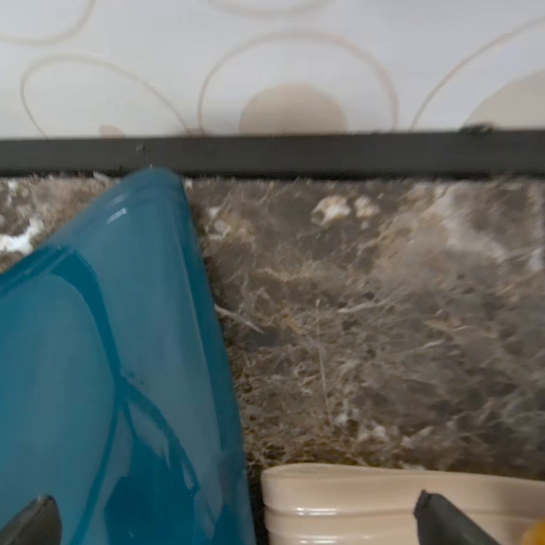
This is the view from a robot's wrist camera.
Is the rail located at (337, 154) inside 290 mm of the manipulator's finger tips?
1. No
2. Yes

2

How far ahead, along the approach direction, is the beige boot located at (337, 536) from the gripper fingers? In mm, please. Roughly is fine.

11 mm

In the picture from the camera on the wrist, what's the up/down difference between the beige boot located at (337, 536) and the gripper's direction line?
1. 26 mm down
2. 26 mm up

1

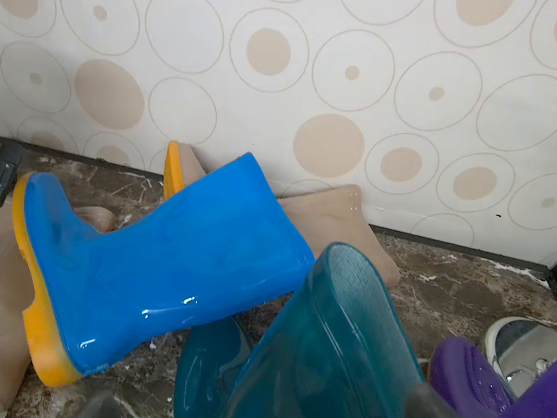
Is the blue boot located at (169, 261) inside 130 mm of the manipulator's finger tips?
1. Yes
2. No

2

